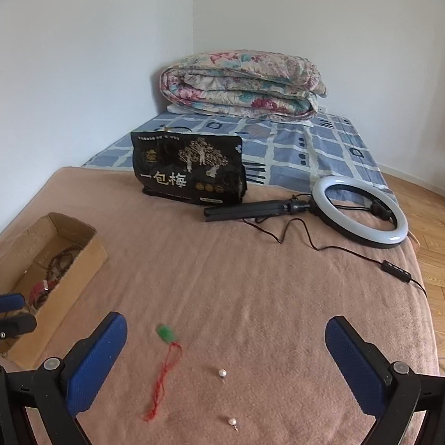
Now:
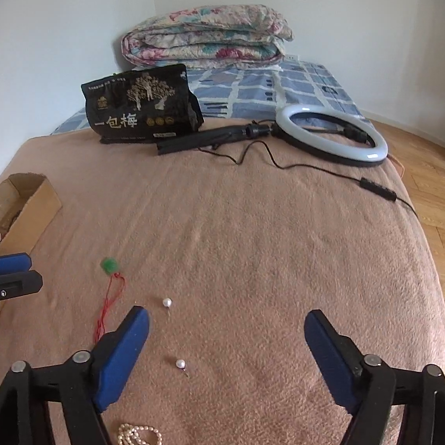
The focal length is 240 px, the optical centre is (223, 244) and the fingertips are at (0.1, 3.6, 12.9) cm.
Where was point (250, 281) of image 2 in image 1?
[290, 358]
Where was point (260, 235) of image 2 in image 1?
[299, 318]
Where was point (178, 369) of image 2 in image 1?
[230, 425]
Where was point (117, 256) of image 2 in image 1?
[172, 324]
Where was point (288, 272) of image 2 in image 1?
[319, 351]
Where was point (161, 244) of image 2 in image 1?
[214, 319]
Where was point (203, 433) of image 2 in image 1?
out of view
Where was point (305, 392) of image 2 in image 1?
[324, 442]
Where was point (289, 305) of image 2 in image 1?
[319, 378]
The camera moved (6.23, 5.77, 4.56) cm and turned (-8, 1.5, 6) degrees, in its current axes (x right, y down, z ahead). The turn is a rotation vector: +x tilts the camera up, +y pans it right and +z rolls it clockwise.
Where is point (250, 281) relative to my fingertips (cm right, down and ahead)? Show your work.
Same point in image 1: (290, 358)
Lens distortion: too large to triangulate
Depth ≈ 24.8 cm
Right of the camera = (x - centre x) · depth / focal length = (250 - 223) · 24.8 / 240 = 2.8 cm
Down from the camera = (y - centre y) · depth / focal length = (281 - 244) · 24.8 / 240 = 3.8 cm
From the fingertips = (right, down, depth) - fingertips = (2.8, 3.8, 24.8) - (0.1, 3.6, 12.9) = (2.7, 0.2, 11.9) cm
Between the fingers? no
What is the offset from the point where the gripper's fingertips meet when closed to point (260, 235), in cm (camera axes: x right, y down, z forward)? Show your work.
Same point in image 1: (299, 318)
Lens distortion: too large to triangulate
Depth ≈ 28.3 cm
Right of the camera = (x - centre x) · depth / focal length = (260 - 223) · 28.3 / 240 = 4.4 cm
Down from the camera = (y - centre y) · depth / focal length = (235 - 244) · 28.3 / 240 = -1.1 cm
From the fingertips = (right, down, depth) - fingertips = (4.4, -1.1, 28.3) - (0.1, 3.6, 12.9) = (4.3, -4.7, 15.4) cm
Between the fingers? no
